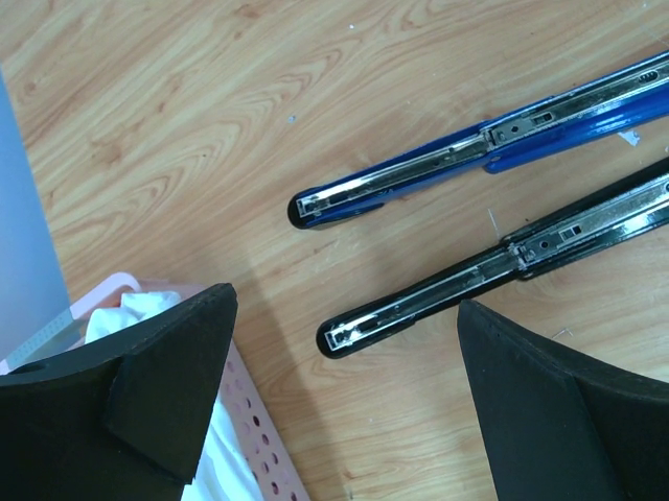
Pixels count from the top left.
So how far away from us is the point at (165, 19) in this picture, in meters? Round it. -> 0.37 m
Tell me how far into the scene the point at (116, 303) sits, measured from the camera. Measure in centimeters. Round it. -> 29 cm
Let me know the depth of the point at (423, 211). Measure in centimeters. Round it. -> 29 cm
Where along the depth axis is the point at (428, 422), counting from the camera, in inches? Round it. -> 11 in
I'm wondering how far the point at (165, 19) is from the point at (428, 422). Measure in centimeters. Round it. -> 41 cm
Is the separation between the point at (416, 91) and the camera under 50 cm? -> yes
